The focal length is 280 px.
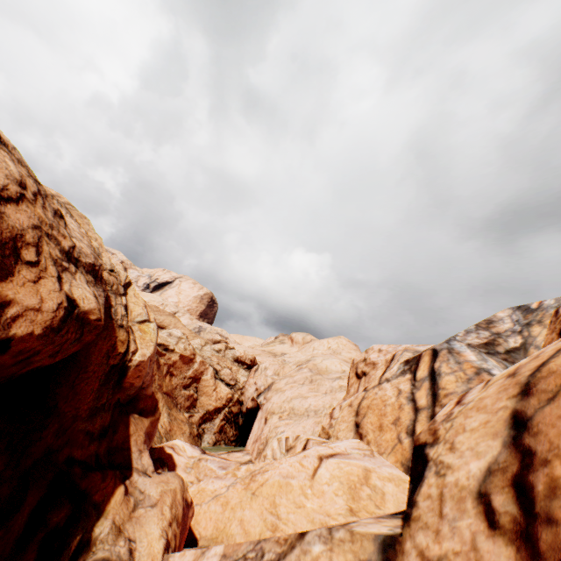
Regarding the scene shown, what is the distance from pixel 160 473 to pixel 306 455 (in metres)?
6.40

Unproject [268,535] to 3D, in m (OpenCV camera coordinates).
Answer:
(-0.43, 9.33, 10.28)

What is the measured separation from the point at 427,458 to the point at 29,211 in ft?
35.9

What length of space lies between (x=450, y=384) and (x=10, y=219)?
15.3 metres

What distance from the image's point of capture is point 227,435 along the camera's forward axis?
29641 millimetres

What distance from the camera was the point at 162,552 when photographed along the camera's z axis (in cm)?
802

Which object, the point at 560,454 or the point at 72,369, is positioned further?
the point at 72,369

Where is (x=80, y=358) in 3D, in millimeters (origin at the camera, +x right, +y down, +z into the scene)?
(-6326, 2450, 8859)

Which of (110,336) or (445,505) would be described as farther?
(110,336)

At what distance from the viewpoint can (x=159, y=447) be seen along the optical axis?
1911 cm

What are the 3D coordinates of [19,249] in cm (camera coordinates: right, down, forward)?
(-531, -63, 571)

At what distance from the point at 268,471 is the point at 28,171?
589 inches

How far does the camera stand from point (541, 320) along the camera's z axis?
13008 mm

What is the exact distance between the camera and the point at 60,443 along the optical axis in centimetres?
787

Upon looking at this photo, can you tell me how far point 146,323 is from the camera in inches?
548

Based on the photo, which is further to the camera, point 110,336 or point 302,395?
point 302,395

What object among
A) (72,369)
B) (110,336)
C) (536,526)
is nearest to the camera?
(536,526)

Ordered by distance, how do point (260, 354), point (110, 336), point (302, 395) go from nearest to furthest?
1. point (110, 336)
2. point (302, 395)
3. point (260, 354)

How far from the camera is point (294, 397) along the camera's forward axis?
75.7ft

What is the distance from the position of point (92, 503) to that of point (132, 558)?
1.75 metres

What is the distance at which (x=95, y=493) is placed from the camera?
7.83 meters

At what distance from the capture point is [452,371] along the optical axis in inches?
485

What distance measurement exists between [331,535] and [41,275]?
331 inches
